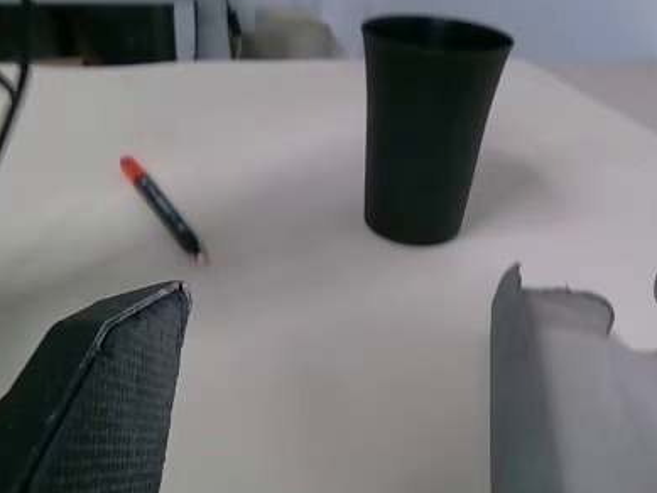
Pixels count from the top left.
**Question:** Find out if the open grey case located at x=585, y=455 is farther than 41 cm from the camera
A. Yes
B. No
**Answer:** B.

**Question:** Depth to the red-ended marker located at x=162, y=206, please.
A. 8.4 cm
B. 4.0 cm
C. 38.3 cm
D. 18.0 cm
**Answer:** C.

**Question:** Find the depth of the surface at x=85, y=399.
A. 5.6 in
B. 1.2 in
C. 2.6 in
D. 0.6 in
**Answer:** C.

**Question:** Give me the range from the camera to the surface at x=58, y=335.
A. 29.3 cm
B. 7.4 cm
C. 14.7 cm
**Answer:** B.

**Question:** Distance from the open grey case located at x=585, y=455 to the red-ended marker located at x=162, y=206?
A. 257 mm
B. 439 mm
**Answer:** A.

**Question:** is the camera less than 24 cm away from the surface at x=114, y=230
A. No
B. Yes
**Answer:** A.

